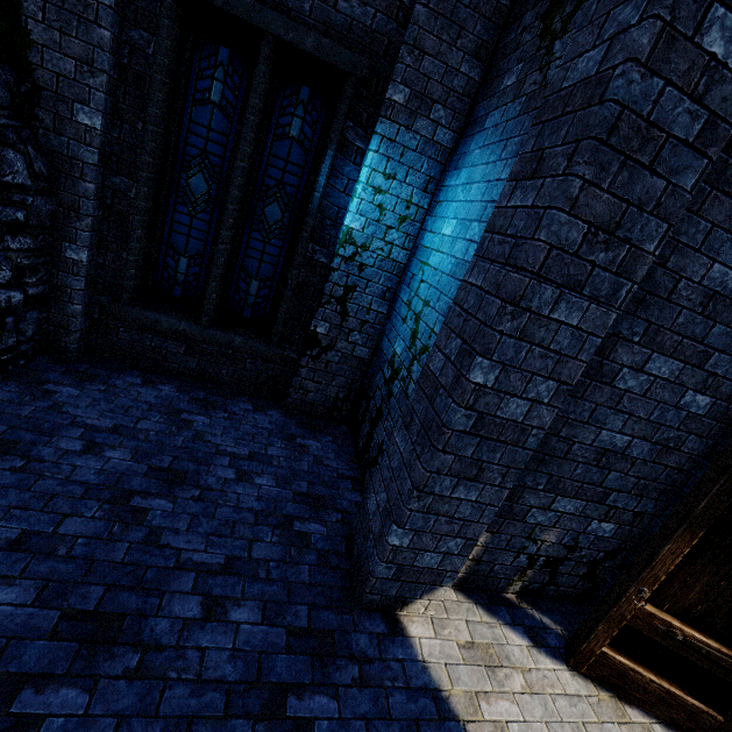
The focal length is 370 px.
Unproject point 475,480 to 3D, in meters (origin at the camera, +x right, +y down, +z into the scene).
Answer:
(0.84, 0.87, 2.84)

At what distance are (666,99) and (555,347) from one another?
143cm

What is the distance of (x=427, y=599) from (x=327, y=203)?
466cm

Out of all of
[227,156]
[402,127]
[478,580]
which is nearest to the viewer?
[478,580]

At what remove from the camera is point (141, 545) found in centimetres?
305

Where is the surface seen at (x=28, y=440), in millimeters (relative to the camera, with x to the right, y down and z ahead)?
(-3234, 713, 3584)

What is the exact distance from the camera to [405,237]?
4.98m

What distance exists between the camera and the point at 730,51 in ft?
6.31

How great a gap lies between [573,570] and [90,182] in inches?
270

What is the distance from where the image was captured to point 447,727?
265 centimetres

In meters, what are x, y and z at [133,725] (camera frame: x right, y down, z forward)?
(-1.31, 2.02, 2.11)

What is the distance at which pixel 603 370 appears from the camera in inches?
117

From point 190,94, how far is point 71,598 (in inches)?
209

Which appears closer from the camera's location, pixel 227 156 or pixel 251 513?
pixel 251 513

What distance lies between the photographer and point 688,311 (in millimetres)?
2875

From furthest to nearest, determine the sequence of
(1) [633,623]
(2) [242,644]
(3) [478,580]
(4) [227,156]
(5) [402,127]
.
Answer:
1. (4) [227,156]
2. (5) [402,127]
3. (3) [478,580]
4. (1) [633,623]
5. (2) [242,644]

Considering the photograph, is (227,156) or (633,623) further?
(227,156)

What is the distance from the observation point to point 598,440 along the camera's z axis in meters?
3.28

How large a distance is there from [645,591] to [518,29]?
5.57 meters

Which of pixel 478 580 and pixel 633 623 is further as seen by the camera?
pixel 478 580

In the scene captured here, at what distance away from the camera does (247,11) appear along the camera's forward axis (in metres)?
3.95

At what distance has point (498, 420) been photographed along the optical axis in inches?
104

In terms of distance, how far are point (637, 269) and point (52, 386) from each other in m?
5.82
